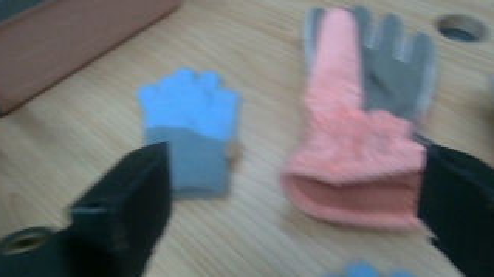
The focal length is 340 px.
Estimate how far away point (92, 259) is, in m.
0.064
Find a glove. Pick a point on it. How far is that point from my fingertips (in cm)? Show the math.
Where the fingertips would meet: at (287, 174), depth ≈ 11.2 cm
Glove: at (189, 106), depth ≈ 28.0 cm
Ahead = object depth - fingertip depth = 28.0 - 11.2 = 16.8 cm
Right of the fingertips ≈ -6.8 cm
Down from the fingertips ≈ -4.4 cm
Total distance = sqrt(ahead^2 + right^2 + down^2) = sqrt(16.8^2 + (-6.8)^2 + (-4.4)^2) = 18.7 cm
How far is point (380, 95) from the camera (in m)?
0.240
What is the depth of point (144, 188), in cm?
7.5
